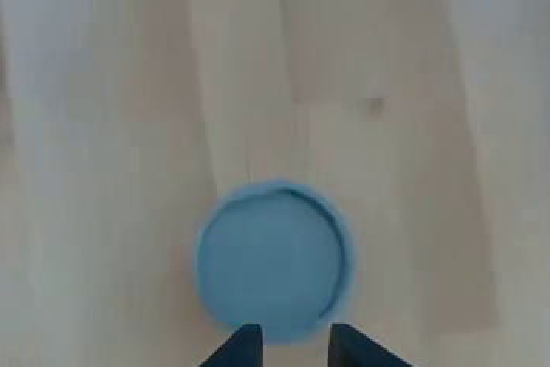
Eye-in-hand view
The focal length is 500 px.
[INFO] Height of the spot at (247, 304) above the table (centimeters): 5.5
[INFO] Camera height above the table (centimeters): 25.0
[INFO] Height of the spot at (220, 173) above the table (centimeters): 0.0
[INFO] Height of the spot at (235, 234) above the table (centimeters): 5.2
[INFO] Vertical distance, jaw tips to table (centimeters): 14.1
